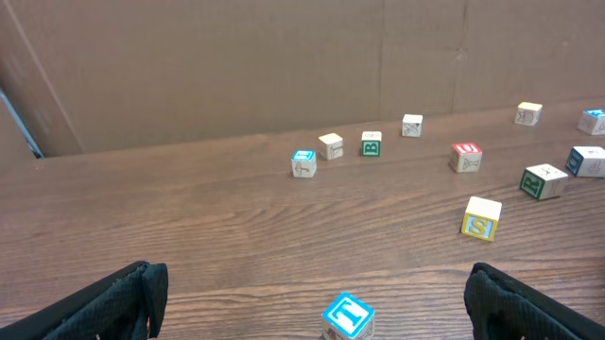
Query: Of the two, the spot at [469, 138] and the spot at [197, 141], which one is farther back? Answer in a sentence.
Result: The spot at [197, 141] is further away.
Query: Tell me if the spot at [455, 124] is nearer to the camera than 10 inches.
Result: no
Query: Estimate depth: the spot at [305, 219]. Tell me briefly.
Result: Depth: 14.9 inches.
